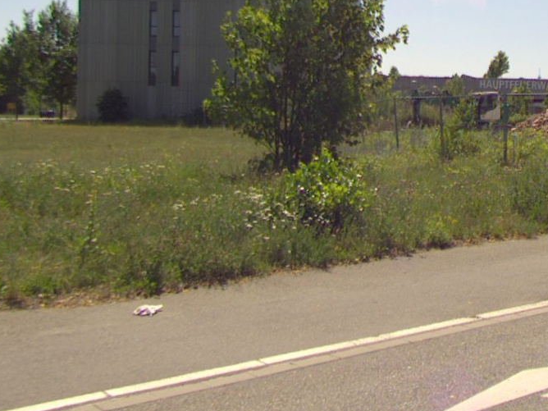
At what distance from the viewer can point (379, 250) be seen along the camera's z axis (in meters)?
8.64

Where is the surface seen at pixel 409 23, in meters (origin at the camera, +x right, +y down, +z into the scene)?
(2.76, -3.58, 16.22)

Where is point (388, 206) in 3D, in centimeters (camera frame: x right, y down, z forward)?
(142, 1, 1001)

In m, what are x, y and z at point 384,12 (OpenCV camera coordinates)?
(2.29, -3.84, 16.52)

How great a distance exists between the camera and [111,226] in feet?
29.1

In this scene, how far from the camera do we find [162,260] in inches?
292

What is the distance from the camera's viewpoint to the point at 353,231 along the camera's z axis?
8761 mm

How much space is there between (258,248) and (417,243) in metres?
2.04

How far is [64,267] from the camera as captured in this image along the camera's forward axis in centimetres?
751

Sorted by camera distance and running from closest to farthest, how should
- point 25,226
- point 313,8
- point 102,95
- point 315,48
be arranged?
1. point 25,226
2. point 315,48
3. point 313,8
4. point 102,95

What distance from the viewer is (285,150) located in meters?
16.3

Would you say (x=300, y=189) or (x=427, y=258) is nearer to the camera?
(x=427, y=258)

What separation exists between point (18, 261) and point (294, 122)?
373 inches

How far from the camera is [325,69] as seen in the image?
53.9 ft

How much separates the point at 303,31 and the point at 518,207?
8394 millimetres

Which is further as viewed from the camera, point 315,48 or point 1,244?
point 315,48

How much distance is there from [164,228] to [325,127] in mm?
8230

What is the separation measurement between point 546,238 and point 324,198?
2.93 metres

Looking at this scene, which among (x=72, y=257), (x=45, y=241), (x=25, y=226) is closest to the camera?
(x=72, y=257)

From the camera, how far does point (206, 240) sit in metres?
8.17

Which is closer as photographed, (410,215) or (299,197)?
(410,215)

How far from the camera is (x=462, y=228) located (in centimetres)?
966

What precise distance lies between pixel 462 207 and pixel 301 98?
6334 millimetres
